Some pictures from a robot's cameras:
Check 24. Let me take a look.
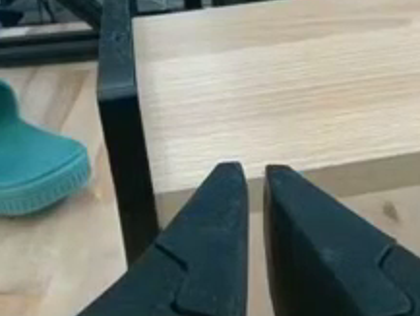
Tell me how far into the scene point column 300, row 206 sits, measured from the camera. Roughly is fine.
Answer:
0.09 m
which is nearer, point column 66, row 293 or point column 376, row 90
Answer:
Point column 376, row 90
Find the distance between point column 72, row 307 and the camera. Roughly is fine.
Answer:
0.38 m
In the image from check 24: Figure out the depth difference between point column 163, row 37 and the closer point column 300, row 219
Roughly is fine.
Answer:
0.24 m
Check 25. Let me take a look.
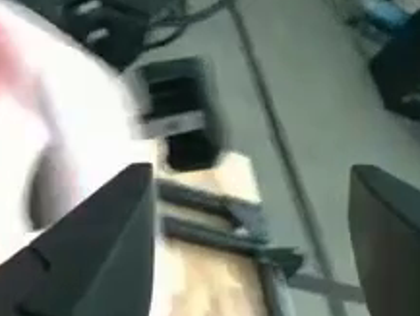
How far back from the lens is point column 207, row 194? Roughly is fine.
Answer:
0.84 m
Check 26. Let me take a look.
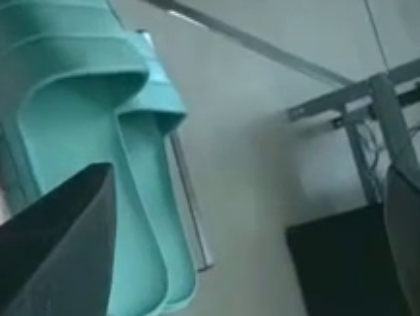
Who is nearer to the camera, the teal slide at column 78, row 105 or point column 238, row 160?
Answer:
The teal slide at column 78, row 105
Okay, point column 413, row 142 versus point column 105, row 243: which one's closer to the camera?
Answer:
Point column 105, row 243
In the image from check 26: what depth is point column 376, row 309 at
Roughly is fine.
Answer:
2.74 m
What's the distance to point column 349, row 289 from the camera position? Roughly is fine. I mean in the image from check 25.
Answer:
2.45 m
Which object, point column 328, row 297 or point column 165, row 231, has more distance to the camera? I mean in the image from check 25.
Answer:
Point column 328, row 297
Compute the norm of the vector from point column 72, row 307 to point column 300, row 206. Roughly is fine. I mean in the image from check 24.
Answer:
0.31 m
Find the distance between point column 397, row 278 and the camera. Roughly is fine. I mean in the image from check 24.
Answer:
0.07 m
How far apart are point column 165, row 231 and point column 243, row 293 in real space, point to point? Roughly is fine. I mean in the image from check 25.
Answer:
0.12 m
